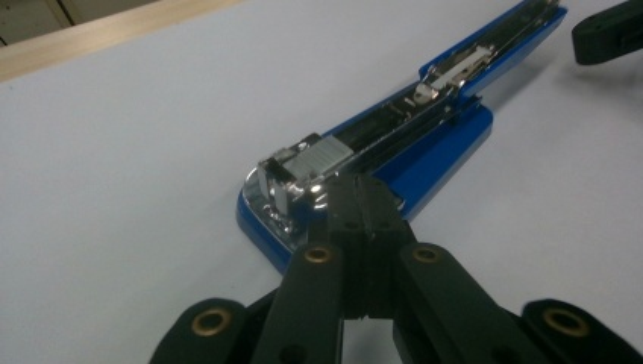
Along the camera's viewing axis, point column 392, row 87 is 20.0 centimetres out.
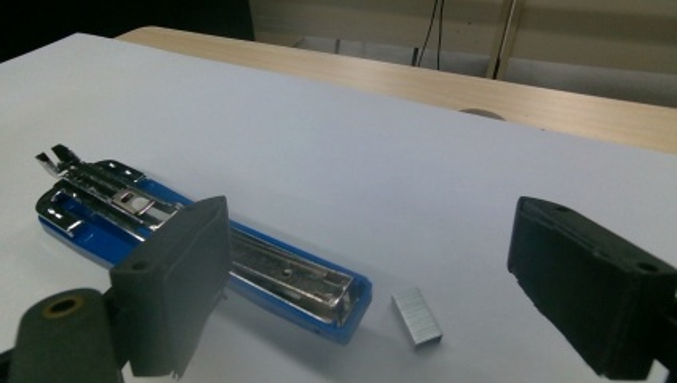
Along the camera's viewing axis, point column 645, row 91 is 111.9 centimetres out.
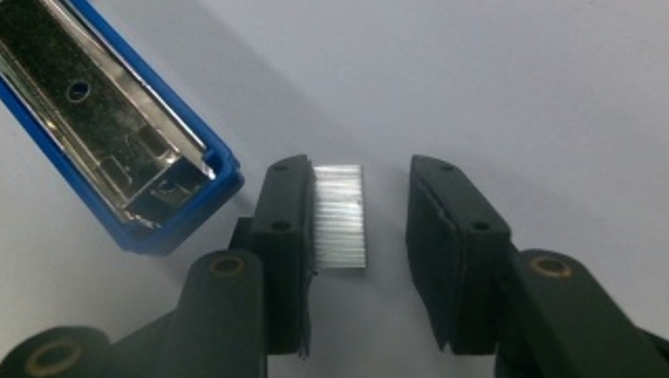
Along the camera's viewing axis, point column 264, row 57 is 12.2 centimetres out.
